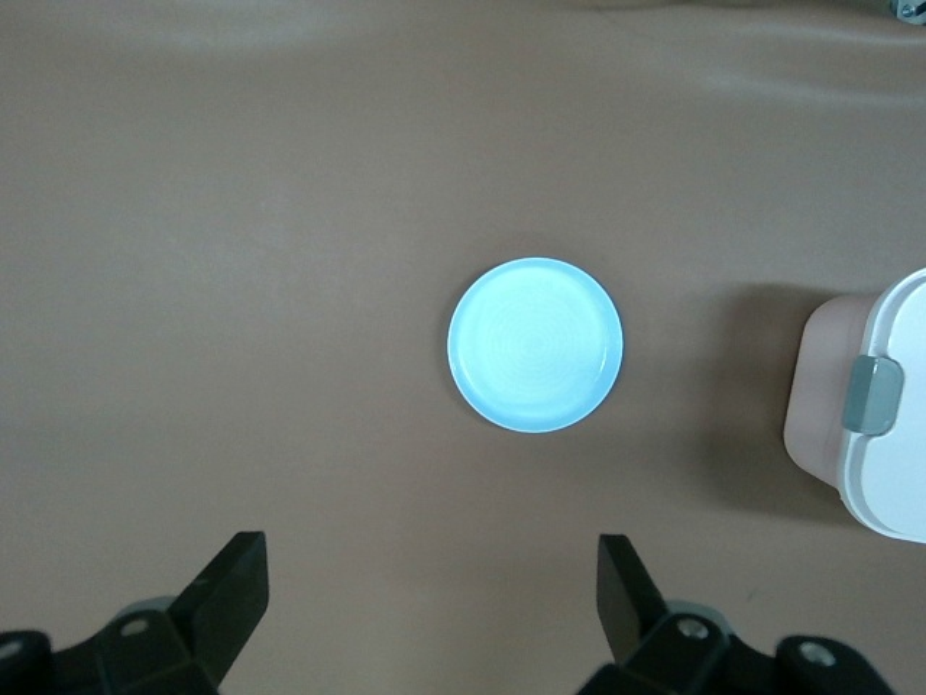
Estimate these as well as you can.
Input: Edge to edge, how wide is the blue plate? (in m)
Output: 0.19
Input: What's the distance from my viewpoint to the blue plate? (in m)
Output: 0.61
